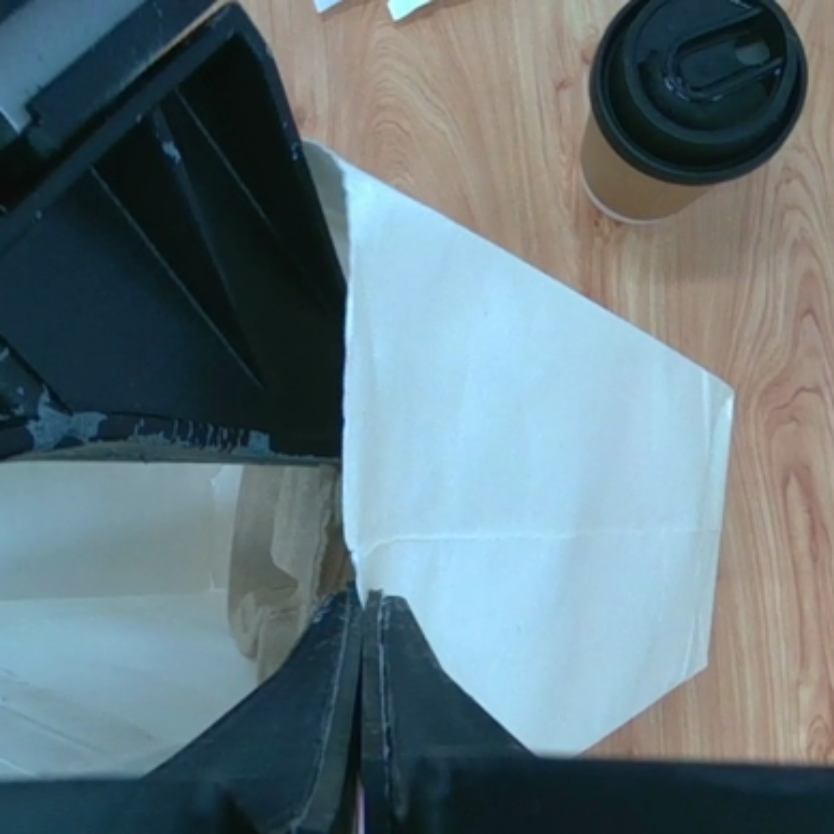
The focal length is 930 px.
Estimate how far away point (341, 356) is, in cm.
16.5
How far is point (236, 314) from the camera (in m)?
0.139
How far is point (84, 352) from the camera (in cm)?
11.8
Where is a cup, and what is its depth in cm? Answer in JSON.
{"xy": [700, 76], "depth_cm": 38.0}
